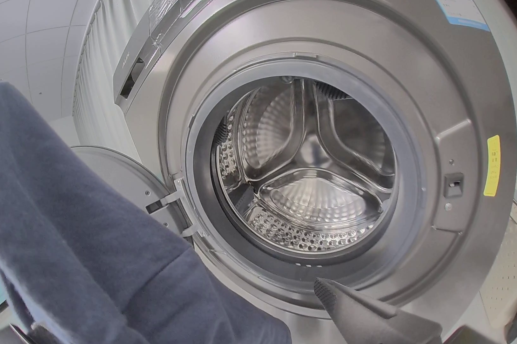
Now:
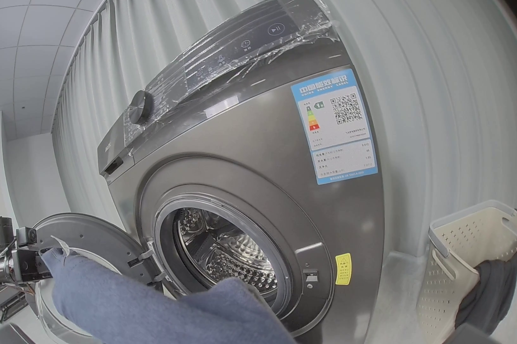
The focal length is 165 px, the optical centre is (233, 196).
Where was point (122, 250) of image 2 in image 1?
[139, 189]
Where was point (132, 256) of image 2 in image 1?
[152, 196]
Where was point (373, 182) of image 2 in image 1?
out of view
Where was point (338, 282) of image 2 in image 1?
[486, 191]
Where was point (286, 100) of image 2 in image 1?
out of view
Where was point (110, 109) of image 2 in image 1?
hidden
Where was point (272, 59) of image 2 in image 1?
out of view
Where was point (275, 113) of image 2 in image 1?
out of view
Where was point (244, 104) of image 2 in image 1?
out of view
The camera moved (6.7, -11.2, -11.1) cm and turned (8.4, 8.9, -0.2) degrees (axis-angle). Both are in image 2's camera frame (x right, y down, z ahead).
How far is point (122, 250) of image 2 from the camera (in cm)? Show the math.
Same point in image 1: (139, 189)
Lens distortion: too large to triangulate
Depth ~ 35.4 cm
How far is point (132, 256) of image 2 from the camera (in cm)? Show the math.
Same point in image 1: (152, 196)
Lens distortion: too large to triangulate
Depth ~ 36.4 cm
